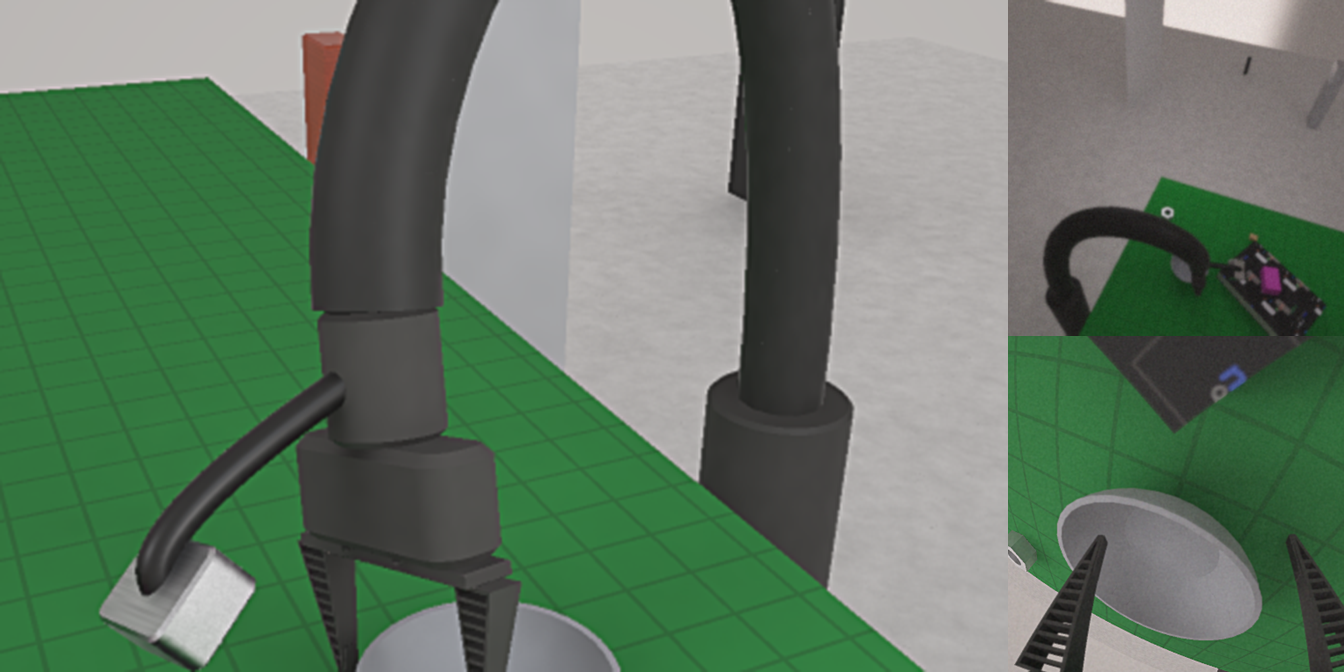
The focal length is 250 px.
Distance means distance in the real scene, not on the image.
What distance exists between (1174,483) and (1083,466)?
55 mm

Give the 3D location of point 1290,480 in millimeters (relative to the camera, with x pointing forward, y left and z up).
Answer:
(93, -47, 10)

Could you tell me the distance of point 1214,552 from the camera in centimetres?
12.7

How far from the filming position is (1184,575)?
15.0cm

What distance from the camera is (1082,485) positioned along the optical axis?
0.462 ft

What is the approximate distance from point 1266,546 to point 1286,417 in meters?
0.066

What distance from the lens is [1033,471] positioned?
0.153 metres

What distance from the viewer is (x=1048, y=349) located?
0.094m

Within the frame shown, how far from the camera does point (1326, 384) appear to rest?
67 millimetres

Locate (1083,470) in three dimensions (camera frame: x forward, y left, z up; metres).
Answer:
(0.134, 0.053, 0.019)

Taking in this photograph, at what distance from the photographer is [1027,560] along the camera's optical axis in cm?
22.2

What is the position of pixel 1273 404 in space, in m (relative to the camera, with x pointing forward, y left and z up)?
(0.079, -0.035, 0.036)

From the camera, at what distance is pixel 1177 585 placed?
0.506 feet

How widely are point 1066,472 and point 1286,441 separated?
122mm

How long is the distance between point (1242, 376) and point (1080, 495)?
127 mm

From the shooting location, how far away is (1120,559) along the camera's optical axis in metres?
0.154
